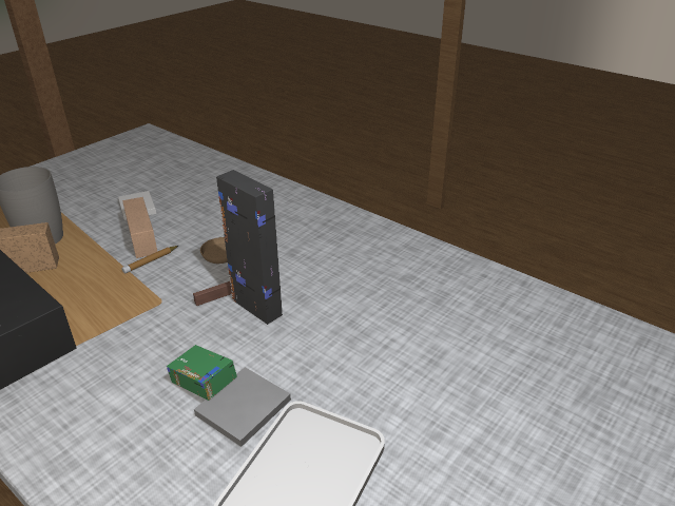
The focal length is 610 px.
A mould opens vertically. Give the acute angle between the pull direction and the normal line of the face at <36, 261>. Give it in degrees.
Approximately 90°
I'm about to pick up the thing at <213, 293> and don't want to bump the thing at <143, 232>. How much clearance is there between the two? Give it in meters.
Approximately 0.158 metres
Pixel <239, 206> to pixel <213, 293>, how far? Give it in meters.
Approximately 0.183 metres
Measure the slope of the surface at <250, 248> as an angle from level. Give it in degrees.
Approximately 90°
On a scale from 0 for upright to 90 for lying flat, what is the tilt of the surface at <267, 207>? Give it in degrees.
Approximately 0°
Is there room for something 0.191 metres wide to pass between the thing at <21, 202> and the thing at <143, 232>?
No
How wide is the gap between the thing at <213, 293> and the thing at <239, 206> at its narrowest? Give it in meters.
Approximately 0.008 metres
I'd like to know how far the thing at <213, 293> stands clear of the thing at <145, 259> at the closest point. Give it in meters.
Approximately 0.138 metres
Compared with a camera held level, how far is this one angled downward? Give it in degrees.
Approximately 34°
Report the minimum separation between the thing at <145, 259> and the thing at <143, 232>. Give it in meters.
Approximately 0.006 metres
